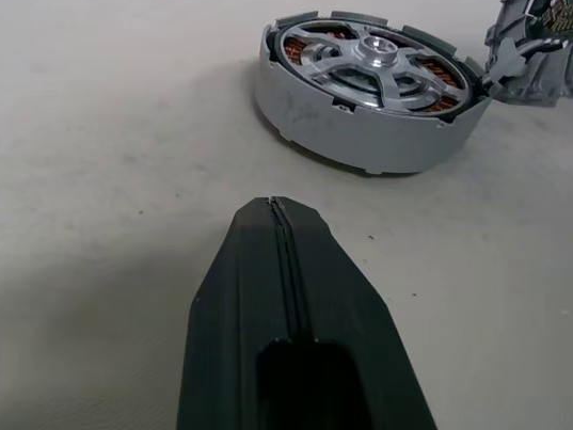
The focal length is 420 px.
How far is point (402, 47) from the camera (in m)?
0.18
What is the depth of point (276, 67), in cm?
15.0
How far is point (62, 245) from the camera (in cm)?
11.2
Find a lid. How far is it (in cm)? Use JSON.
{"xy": [531, 59], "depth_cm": 15.7}
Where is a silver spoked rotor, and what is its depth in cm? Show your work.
Pixel: (370, 66)
Edges: (278, 41), (471, 93)
Size in the image = √((471 - 278)² + (93 - 41)²) = 200 px
Real size ≈ 7.8 cm
Depth = focal length × real size / size in the image = 420 × 7.8 / 200 = 16.4 cm
